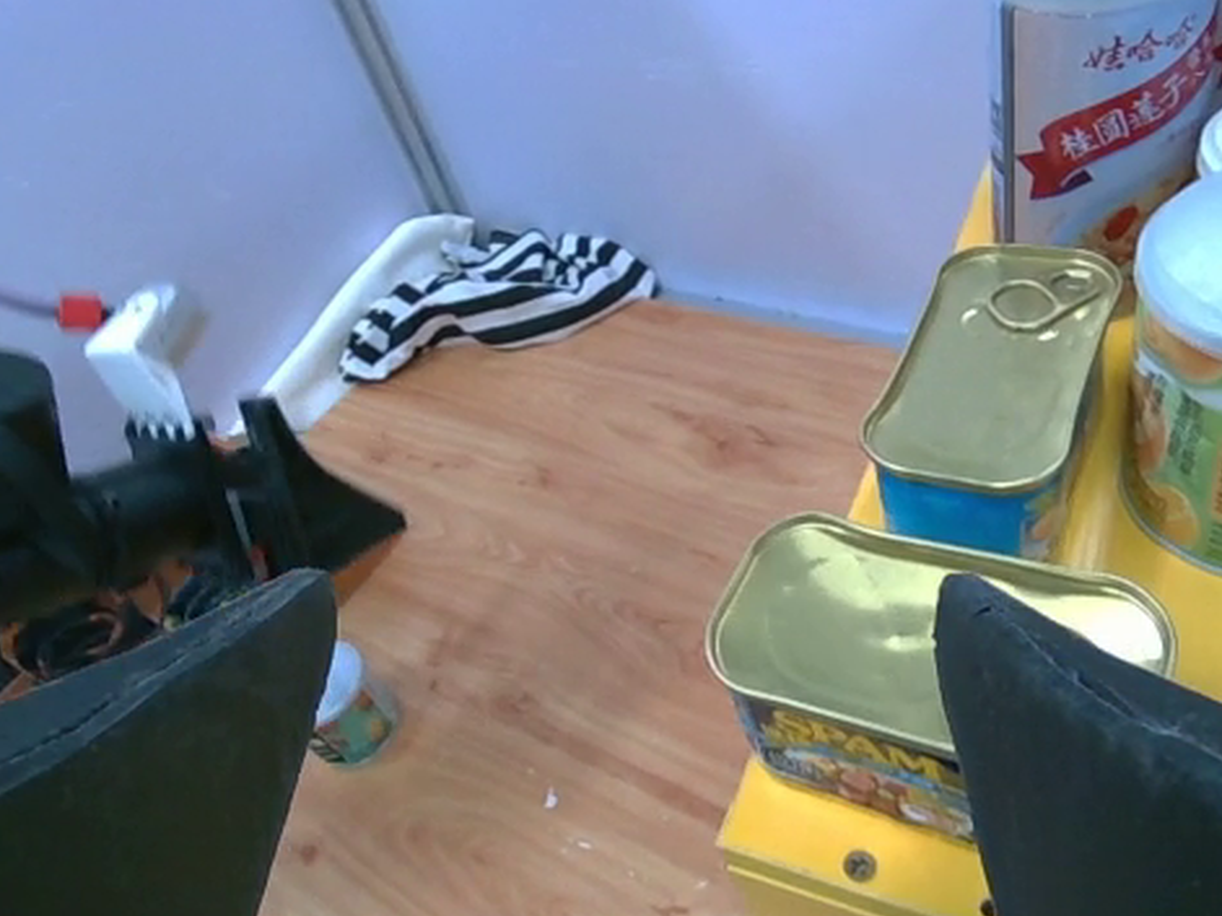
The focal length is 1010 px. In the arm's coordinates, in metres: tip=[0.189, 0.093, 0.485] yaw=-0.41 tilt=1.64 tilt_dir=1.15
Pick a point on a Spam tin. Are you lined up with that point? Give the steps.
Spam tin: pixel (974, 434)
Spot straight below the gripper: below the picture
Error right in the picture ~ 0.069 m
Error up in the picture ~ 0.105 m
Picture right, in the arm's axes = (cos(yaw), sin(yaw)) = (cos(-0.41), sin(-0.41)) = (0.917, -0.399)
Picture up, in the arm's axes = (-sin(yaw), cos(yaw)) = (0.399, 0.917)
Move = error right * picture right + error up * picture up = 0.069 * (0.917, -0.399) + 0.105 * (0.399, 0.917) = (0.105, 0.069) m
Target = tip + move = (0.189, 0.093) + (0.105, 0.069) = (0.294, 0.162) m
Length of the move = sqrt(0.105**2 + 0.069**2) = 0.126 m
Lined up (within 0.02 m)? 0.126 >= 0.02, so no
